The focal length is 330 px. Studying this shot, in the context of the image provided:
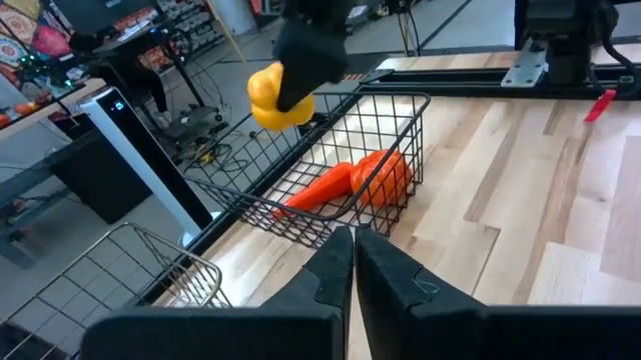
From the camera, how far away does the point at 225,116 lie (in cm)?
340.8

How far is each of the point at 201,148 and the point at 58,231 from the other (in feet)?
4.300

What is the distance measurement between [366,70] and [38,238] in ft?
10.335

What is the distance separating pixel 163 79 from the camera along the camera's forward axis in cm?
363.7

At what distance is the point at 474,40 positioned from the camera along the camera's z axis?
9.038 ft

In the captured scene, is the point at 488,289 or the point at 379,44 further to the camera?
the point at 379,44

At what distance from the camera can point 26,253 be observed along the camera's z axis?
8.175 ft

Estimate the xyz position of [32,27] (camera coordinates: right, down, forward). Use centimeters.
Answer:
(-263.9, -141.8, 292.2)

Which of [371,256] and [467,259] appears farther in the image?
[467,259]

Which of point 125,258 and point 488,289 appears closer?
point 488,289

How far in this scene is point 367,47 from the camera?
11.705ft

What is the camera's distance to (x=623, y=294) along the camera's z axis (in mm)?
274

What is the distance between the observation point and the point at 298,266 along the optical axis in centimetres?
41.5

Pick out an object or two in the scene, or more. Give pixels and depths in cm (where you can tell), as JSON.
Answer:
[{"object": "carrot", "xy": [321, 186], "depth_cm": 47.3}, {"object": "orange pepper", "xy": [386, 175]}]

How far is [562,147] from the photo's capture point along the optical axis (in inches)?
16.59

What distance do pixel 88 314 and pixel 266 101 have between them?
1.908 m

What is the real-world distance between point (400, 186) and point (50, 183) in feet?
10.888

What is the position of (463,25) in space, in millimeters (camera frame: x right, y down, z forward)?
(1336, -1512, 3076)
